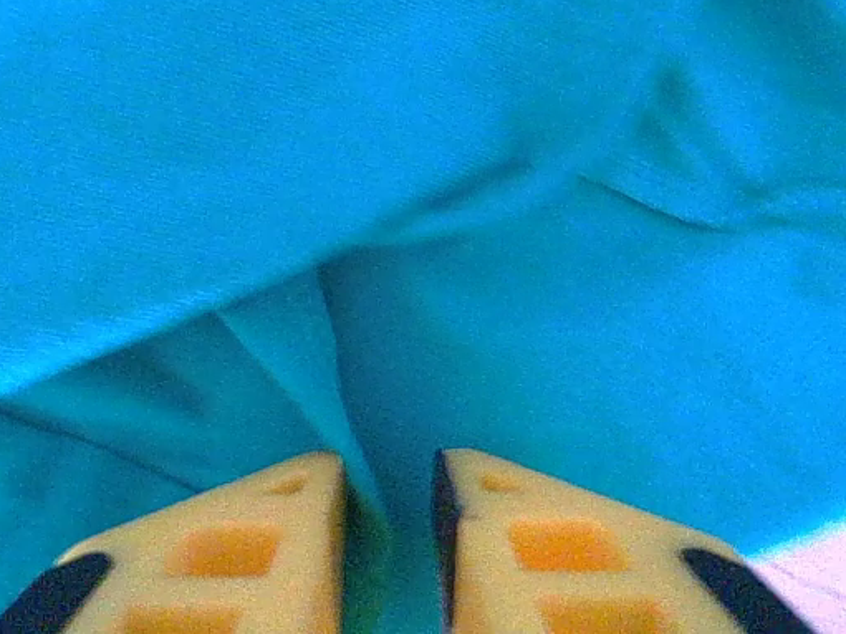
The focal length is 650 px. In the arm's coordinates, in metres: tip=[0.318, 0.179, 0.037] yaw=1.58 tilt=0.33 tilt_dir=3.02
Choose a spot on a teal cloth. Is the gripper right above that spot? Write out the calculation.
Teal cloth: at (600, 204)
Where the gripper would land: (389, 464)
Offset right in the picture ≈ 0.034 m
Offset up in the picture ≈ 0.039 m
Picture right, in the arm's axes = (cos(yaw), sin(yaw)) = (cos(1.58), sin(1.58)) = (-0.009, 1.000)
Picture up, in the arm's axes = (-sin(yaw), cos(yaw)) = (-1.000, -0.009)
Move = offset right · picture right + offset up · picture up = 0.034 · (-0.009, 1.000) + 0.039 · (-1.000, -0.009) = (-0.039, 0.034) m
Target = tip + move = (0.318, 0.179) + (-0.039, 0.034) = (0.279, 0.213) m
Length of the move = √((-0.039)² + 0.034²) = 0.052 m
Lined up (within 0.02 m)? 0.052 ≥ 0.02, so no
